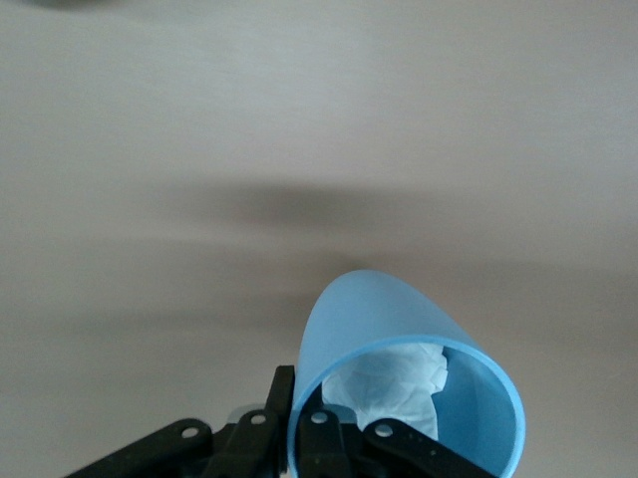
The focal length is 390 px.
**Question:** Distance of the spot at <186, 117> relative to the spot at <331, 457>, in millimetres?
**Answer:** 241mm

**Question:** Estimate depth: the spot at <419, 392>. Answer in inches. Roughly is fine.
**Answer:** About 7in from the camera.

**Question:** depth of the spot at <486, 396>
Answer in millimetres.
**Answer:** About 163mm.

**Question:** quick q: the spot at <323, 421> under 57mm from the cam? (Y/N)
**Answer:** N

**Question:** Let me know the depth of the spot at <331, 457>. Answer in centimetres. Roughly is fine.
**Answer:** Estimated at 9cm.

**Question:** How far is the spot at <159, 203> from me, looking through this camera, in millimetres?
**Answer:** Looks like 280mm.

